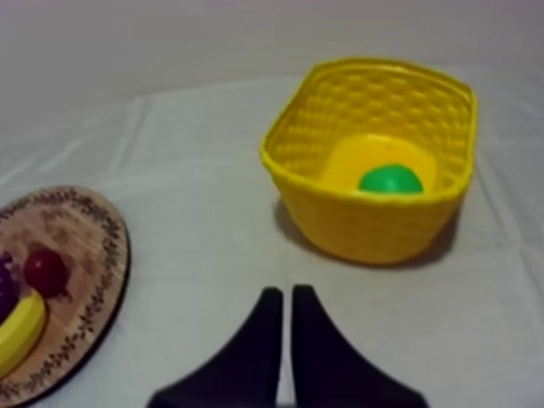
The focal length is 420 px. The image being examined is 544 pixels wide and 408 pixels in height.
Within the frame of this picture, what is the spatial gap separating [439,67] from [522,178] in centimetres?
26.5

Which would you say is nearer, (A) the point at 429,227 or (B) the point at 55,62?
(A) the point at 429,227

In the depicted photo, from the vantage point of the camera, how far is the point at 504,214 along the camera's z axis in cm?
39.8

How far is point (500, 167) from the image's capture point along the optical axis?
0.447 meters

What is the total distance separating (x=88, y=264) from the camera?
0.419 metres

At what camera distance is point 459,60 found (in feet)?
2.014

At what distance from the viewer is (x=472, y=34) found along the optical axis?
585mm

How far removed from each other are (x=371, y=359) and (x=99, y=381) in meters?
0.235

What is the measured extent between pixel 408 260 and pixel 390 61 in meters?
0.222

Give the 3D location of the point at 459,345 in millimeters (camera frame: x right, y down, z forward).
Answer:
(153, 118, 310)

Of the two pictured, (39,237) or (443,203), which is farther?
(39,237)

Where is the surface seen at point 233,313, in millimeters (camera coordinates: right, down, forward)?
(-34, 96, 365)

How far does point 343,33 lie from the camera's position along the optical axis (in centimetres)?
59.8

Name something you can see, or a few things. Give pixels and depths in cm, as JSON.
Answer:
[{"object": "pear", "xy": [393, 181], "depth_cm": 37.6}, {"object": "yellow basket", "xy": [382, 233], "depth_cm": 33.3}]

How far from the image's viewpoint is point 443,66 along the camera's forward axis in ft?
2.019

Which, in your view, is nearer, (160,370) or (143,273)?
(160,370)

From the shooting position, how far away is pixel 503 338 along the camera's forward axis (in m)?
0.306

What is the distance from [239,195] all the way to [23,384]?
0.306m
